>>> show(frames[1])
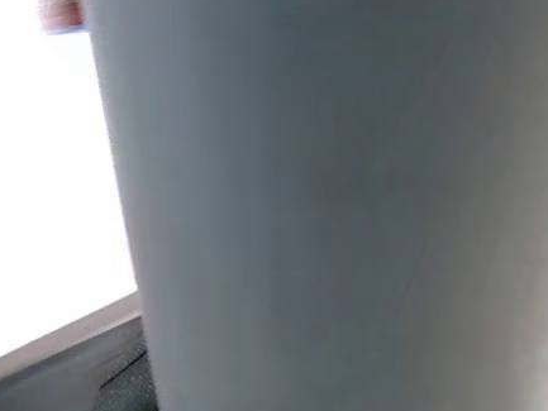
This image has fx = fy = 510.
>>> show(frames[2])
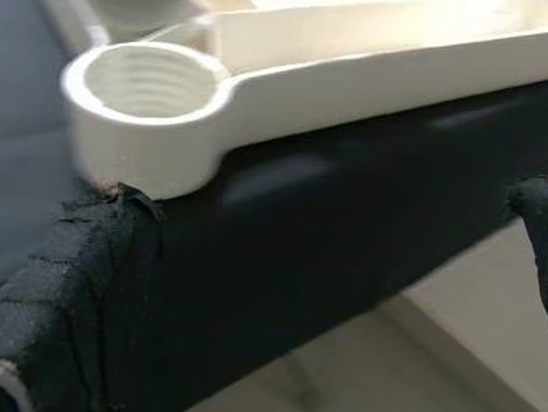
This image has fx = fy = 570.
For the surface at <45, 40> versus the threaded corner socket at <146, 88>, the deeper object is the surface at <45, 40>.
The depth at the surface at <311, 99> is 248 mm.
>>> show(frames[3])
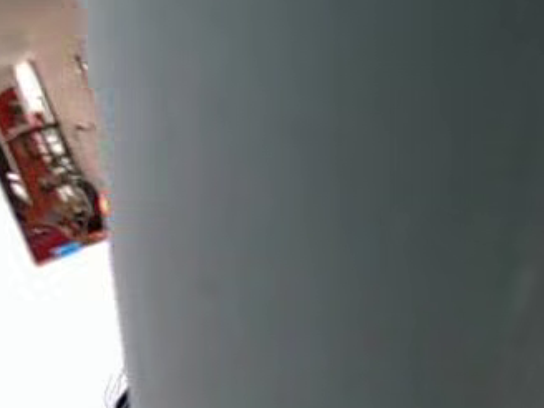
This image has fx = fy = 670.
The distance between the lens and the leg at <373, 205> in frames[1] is 45 mm.
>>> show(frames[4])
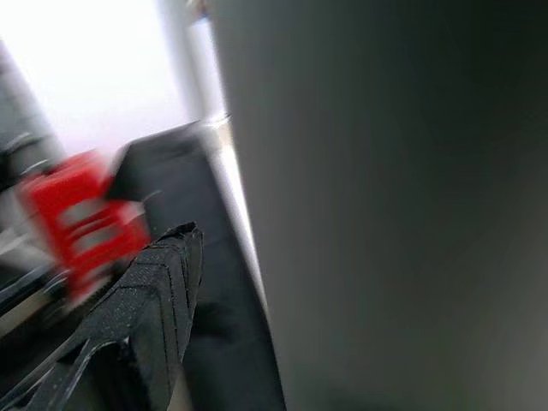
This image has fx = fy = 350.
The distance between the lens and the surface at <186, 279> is 87 mm.
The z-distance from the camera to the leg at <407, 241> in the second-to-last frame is 42 mm.
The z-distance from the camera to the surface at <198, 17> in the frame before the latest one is 43 mm.
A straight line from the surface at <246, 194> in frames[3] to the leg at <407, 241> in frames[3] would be 11 mm long.
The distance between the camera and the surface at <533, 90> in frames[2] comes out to 347 mm.
